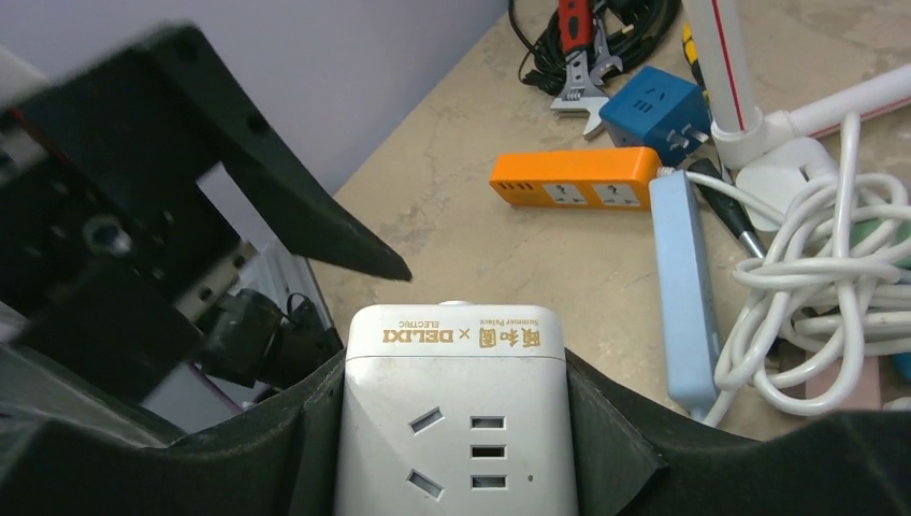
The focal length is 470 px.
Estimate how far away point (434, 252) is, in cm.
52.9
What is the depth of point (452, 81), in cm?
67.6
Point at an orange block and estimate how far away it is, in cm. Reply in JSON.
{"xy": [590, 177], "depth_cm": 38.9}
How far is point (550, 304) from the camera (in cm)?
41.1
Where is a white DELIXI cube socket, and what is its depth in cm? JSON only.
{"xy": [457, 438], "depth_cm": 10.7}
